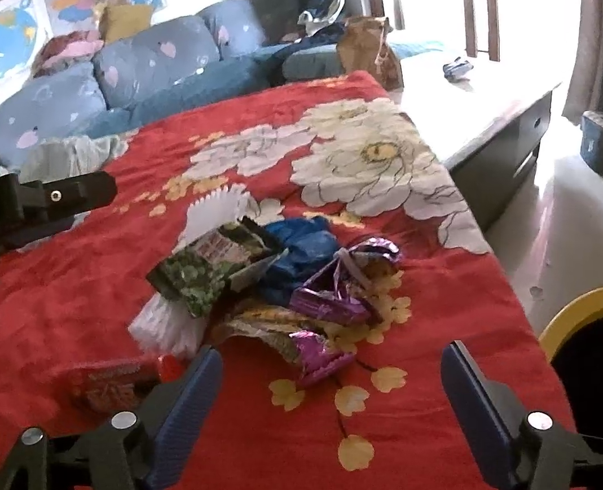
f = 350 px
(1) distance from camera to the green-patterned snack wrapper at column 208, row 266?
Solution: 20.4 cm from the camera.
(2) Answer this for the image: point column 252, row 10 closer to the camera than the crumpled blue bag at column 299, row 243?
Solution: No.
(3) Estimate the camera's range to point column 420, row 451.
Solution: That's 12.4 cm.
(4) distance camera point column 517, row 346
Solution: About 15.1 cm from the camera.
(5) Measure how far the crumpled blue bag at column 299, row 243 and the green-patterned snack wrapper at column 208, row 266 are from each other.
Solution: roughly 5.8 cm
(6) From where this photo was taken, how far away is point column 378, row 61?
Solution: Approximately 93.8 cm.
